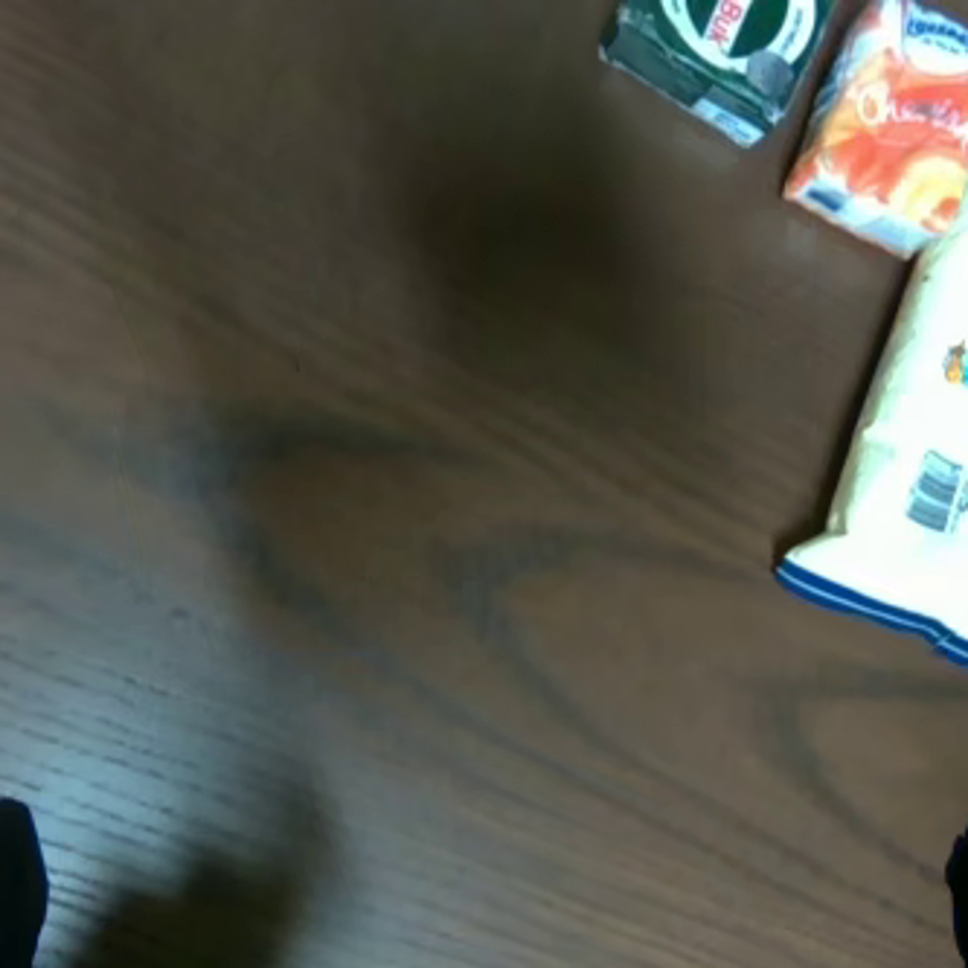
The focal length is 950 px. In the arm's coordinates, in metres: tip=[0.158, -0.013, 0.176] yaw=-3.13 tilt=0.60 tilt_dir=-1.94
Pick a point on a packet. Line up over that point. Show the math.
Packet: pixel (905, 100)
Going straight down, the gripper lands at: (324, 694)
Gap right in the image ≈ 0.178 m
Gap up in the image ≈ 0.191 m
Image right, in the arm's axes = (cos(yaw), sin(yaw)) = (cos(-3.13), sin(-3.13)) = (-1.000, -0.012)
Image up, in the arm's axes = (-sin(yaw), cos(yaw)) = (0.012, -1.000)
Move = gap right × image right + gap up × image up = 0.178 × (-1.000, -0.012) + 0.191 × (0.012, -1.000) = (-0.176, -0.193) m
New position = tip + move = (0.158, -0.013) + (-0.176, -0.193) = (-0.018, -0.206) m
Distance to move = √((-0.176)² + (-0.193)²) = 0.261 m
Lined up before moving (within 0.02 m)? 0.261 ≥ 0.02, so no
